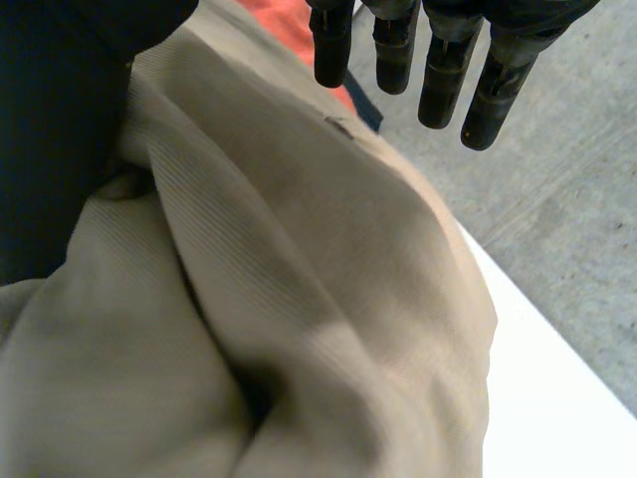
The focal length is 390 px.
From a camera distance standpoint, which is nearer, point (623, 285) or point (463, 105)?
point (623, 285)

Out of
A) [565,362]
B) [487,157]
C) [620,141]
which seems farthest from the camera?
[487,157]

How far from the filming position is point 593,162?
0.55 m

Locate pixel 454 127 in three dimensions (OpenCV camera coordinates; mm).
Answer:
(245, -190, 689)

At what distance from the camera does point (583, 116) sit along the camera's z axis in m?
0.56

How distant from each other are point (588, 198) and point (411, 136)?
312 millimetres

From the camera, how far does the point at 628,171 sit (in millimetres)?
520

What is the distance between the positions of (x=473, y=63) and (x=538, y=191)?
26.0 centimetres

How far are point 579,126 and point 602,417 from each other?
0.40 m

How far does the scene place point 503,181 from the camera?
2.046 ft

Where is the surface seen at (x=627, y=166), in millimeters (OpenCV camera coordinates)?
(420, -93, 522)

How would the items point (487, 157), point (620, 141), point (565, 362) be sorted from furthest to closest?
point (487, 157) → point (620, 141) → point (565, 362)

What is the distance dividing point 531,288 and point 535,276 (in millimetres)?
19

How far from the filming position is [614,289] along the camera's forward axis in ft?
1.68

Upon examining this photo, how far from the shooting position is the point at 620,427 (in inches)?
15.19

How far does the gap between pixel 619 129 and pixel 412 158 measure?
0.31 m

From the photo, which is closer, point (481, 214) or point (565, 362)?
point (565, 362)

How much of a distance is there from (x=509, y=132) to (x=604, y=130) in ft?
0.42

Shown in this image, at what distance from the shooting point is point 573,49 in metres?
0.58

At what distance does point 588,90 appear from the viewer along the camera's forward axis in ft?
1.85

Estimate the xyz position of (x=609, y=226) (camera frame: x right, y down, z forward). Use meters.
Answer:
(0.399, -0.013, 0.525)

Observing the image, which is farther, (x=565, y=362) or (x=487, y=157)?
(x=487, y=157)

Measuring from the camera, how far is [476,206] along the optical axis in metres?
0.65
